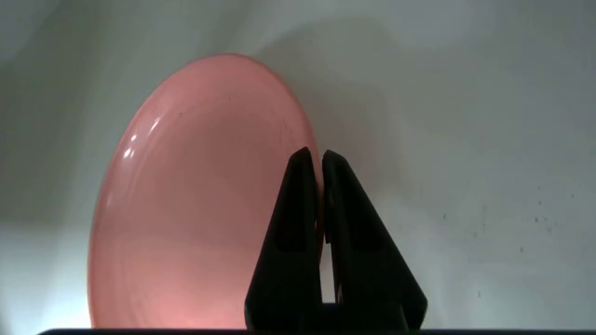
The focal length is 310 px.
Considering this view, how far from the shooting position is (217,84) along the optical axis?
0.163m

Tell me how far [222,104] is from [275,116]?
0.117 ft

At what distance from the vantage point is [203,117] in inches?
6.75

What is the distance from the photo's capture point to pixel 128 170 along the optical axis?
19.0 centimetres

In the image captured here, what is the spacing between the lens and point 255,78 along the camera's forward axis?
15.0 centimetres

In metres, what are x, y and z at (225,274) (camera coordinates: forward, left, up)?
(0.158, 0.037, -0.056)

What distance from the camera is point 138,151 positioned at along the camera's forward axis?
0.189 metres

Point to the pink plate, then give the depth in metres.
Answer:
(201, 194), 0.171 metres

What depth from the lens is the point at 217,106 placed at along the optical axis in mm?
166

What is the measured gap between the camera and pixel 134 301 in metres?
0.172

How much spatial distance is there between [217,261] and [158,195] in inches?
2.23

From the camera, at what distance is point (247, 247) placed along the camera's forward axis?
15.4 centimetres

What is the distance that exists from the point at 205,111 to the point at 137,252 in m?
0.094

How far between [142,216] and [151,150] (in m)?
0.041

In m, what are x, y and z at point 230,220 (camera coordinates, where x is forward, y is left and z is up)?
(0.161, 0.035, -0.028)
